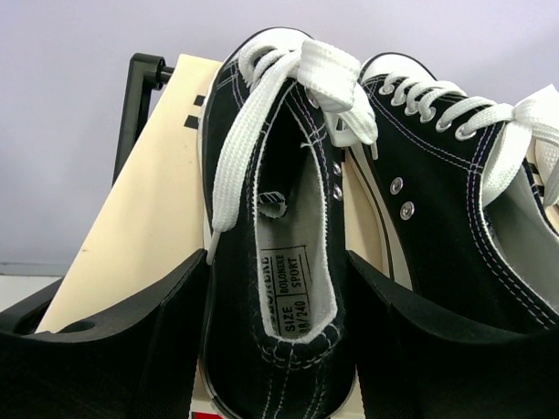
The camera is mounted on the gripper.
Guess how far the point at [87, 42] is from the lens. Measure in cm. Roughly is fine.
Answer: 35
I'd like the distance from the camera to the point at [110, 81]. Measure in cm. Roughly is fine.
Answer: 38
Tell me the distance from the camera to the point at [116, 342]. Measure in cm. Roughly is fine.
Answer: 6
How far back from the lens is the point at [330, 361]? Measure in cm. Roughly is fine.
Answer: 10
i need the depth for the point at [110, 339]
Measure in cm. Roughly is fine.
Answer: 6
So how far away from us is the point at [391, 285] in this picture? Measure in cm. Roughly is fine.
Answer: 10
